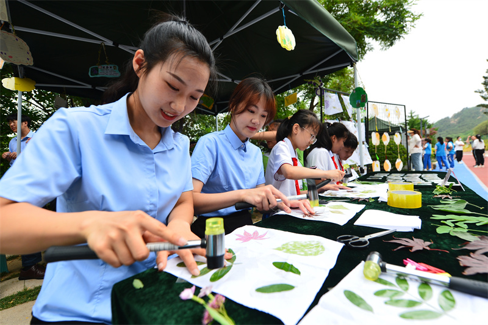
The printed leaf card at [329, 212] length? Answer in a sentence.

Based on the photo, the length of the printed leaf card at [329, 212] is estimated at 33.2 centimeters.

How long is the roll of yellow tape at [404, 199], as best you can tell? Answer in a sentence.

The longest visible dimension of the roll of yellow tape at [404, 199] is 13.3 centimeters.

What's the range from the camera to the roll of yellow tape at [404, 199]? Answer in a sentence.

The camera sees the roll of yellow tape at [404, 199] at a depth of 108.4 centimeters.

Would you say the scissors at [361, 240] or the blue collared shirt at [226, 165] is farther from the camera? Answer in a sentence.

As for the scissors at [361, 240] and the blue collared shirt at [226, 165], the farther away is the blue collared shirt.

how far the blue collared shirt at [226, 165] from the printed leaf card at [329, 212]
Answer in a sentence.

The 3D distance between the blue collared shirt at [226, 165] and the printed leaf card at [329, 212] comes to 50.4 centimeters.

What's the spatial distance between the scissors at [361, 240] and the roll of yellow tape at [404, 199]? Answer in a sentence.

The distance of the scissors at [361, 240] from the roll of yellow tape at [404, 199] is about 47.5 centimeters.

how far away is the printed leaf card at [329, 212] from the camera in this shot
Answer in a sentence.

The camera is separated from the printed leaf card at [329, 212] by 103.9 centimeters.

